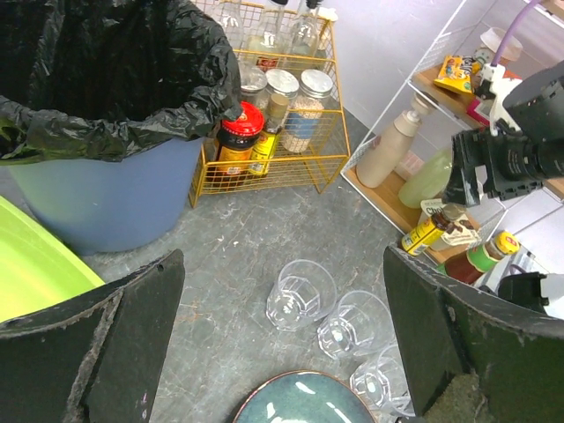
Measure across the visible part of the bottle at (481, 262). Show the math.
Actual span ≈ 3.9 cm
Endpoints: (474, 248), (485, 271)
Span in pixels = √((485 - 474)² + (271 - 248)²) = 25 px
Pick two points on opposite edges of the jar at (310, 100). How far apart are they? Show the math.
Actual span ≈ 15.5 cm
Endpoints: (295, 152), (320, 71)
Span in pixels = √((320 - 295)² + (152 - 71)²) = 85 px
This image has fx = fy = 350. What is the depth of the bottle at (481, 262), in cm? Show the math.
Distance = focal length · actual span / span in pixels = 350 · 3.9 / 25 = 54.6 cm
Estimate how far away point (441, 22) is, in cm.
71.1
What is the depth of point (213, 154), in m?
0.506
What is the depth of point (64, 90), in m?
0.426
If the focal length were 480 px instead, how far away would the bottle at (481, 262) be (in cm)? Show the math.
Distance = focal length · actual span / span in pixels = 480 · 3.9 / 25 = 74.9 cm
